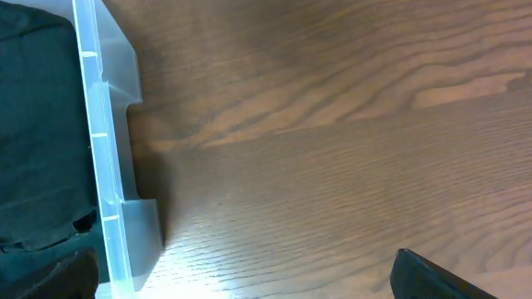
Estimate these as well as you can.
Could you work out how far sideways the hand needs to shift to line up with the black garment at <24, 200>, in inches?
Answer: Close to 6.9 inches to the left.
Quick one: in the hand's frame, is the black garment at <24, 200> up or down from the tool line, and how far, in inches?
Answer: You'd move 2.1 inches down.
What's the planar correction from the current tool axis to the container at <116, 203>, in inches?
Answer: The gripper should go 3.1 inches to the left and 1.1 inches down.
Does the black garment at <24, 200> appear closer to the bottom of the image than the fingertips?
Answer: No.
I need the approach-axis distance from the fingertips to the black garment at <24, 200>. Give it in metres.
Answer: Approx. 0.128 metres.
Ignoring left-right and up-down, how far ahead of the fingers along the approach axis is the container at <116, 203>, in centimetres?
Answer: About 8.4 centimetres.
